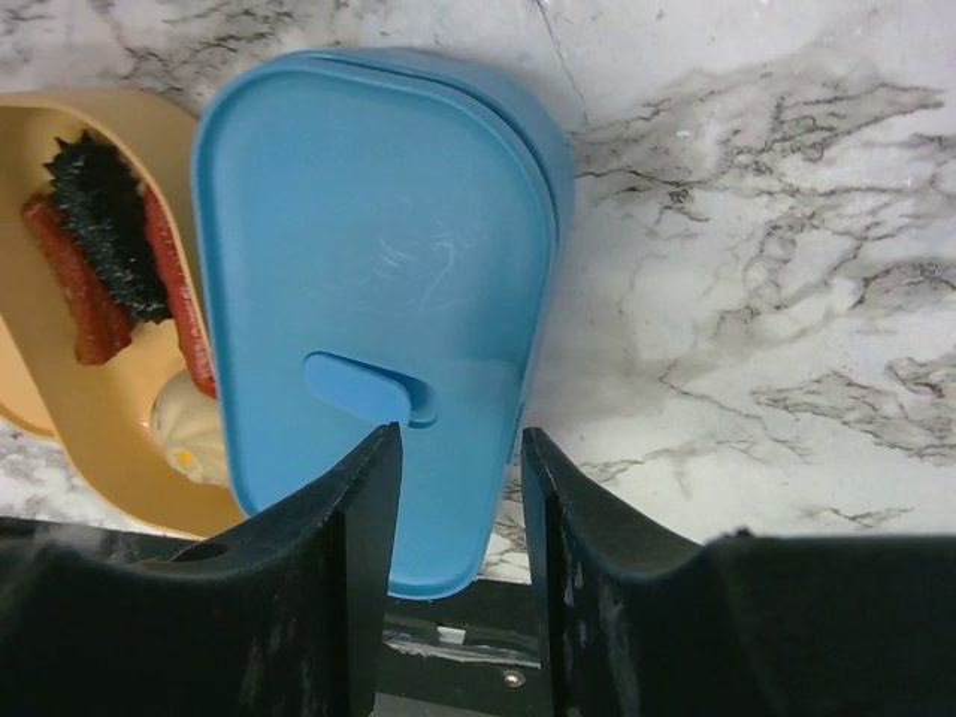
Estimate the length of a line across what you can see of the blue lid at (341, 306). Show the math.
Real size ≈ 10.2 cm
Edge pixels: (202, 273), (533, 353)
Size in pixels = √((533 - 202)² + (353 - 273)²) = 341 px
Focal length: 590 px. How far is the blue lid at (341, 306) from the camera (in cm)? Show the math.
Distance = focal length · real size / size in pixels = 590 · 10.2 / 341 = 17.6 cm
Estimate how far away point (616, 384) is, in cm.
21.9
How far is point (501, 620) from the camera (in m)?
0.314
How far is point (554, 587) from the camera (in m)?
0.080
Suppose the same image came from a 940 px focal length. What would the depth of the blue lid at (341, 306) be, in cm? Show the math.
Distance = focal length · real size / size in pixels = 940 · 10.2 / 341 = 28.1 cm
